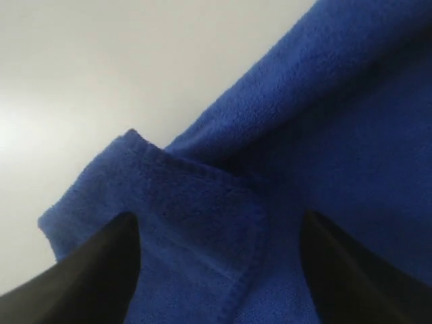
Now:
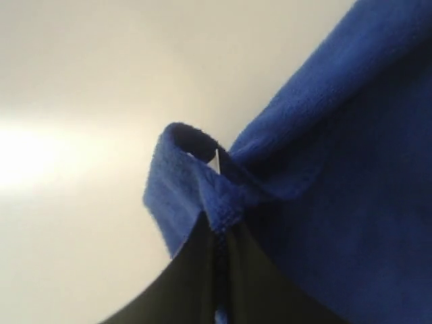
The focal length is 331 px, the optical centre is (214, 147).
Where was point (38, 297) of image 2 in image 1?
out of view
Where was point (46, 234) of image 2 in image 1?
out of view
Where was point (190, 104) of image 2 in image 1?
[107, 113]
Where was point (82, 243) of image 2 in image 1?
out of view
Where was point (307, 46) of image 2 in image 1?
[233, 70]
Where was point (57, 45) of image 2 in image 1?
out of view
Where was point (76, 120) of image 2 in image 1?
out of view
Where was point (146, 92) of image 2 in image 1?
[60, 93]
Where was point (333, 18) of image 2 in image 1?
[260, 45]
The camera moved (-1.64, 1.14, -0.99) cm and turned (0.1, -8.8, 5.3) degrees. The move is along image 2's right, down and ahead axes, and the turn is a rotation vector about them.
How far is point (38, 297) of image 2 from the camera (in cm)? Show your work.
In image 1: out of view, so can't triangulate
Depth by eye ≈ 26.3 cm
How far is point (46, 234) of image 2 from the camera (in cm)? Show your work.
In image 1: out of view, so can't triangulate
Depth by eye ≈ 25.7 cm
